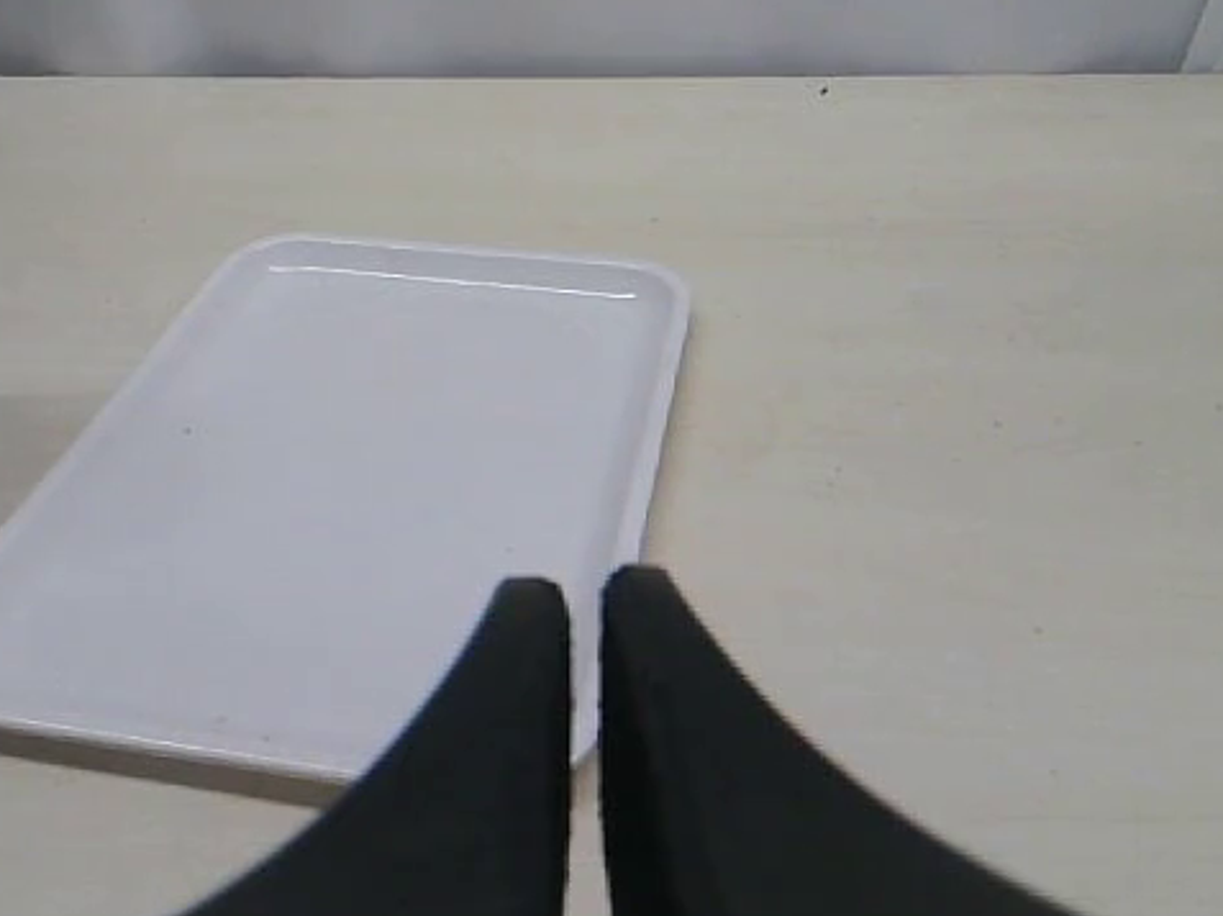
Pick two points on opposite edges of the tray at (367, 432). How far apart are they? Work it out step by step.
Physical span ≈ 19.9 cm
Edge pixels: (63, 456), (638, 547)
Span in the image = √((638 - 63)² + (547 - 456)²) = 582 px
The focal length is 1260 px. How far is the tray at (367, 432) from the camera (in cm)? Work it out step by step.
Distance = focal length · physical span / span in the image = 1260 · 19.9 / 582 = 43.1 cm
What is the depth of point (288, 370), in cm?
48.0
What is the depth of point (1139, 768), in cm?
32.6
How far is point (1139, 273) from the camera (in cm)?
52.4
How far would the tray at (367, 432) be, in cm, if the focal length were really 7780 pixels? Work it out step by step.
Distance = focal length · physical span / span in the image = 7780 · 19.9 / 582 = 266.0 cm
